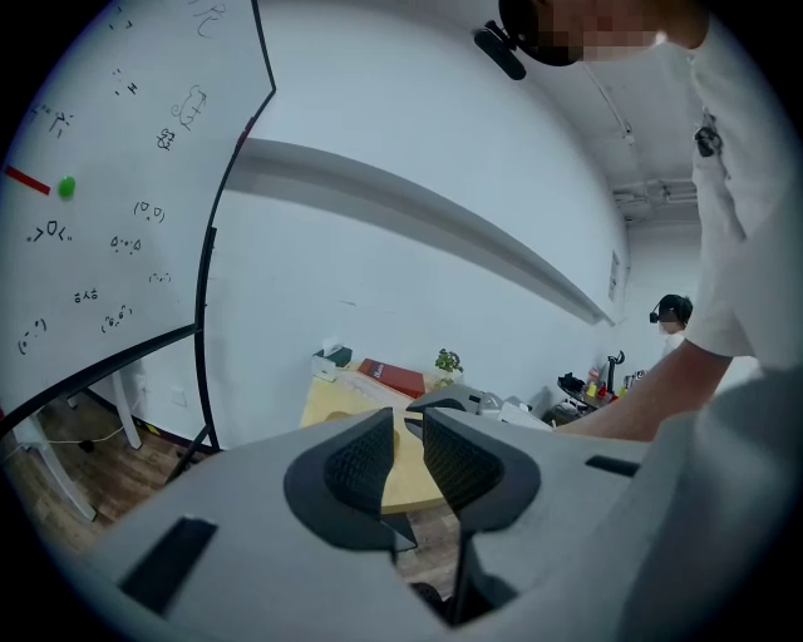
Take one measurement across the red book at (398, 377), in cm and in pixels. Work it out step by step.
Actual size ≈ 24.5 cm
Opposite edges: (363, 362), (423, 388)
Size in the image = √((423 − 363)² + (388 − 362)²) = 65 px
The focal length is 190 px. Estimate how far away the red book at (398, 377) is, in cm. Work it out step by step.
Distance = focal length × actual size / size in the image = 190 × 24.5 / 65 = 71.6 cm
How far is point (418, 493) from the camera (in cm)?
27.6
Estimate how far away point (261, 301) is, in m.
0.634
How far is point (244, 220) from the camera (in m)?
0.548
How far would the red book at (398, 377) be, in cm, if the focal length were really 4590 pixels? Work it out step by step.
Distance = focal length × actual size / size in the image = 4590 × 24.5 / 65 = 1730.1 cm
